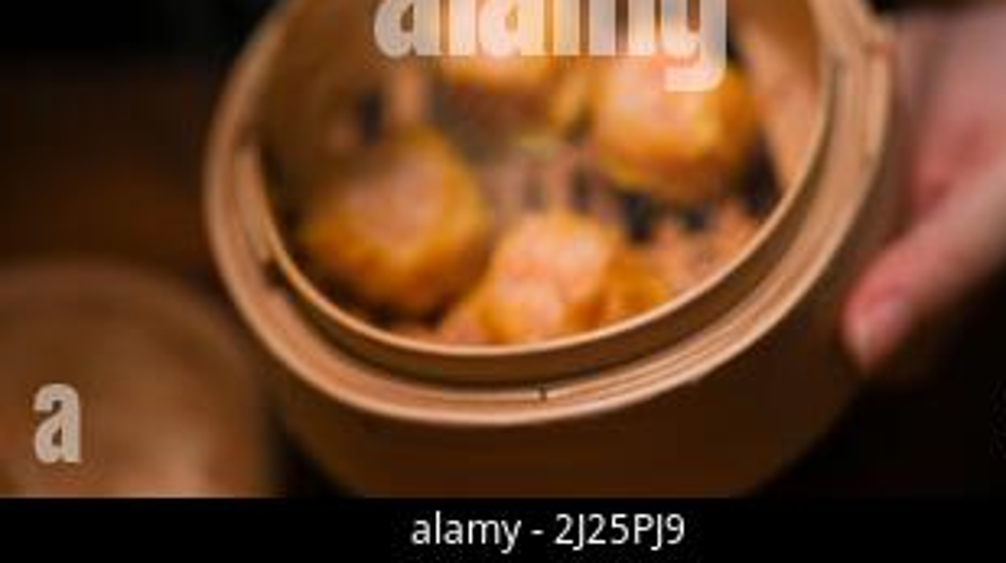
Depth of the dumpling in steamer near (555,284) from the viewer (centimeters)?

49.0 centimeters

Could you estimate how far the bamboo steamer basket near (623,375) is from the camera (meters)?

0.458 meters

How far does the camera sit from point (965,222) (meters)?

0.505 meters

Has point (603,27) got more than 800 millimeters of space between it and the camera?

no

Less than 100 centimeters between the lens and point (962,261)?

yes

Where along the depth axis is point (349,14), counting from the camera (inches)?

21.3 inches

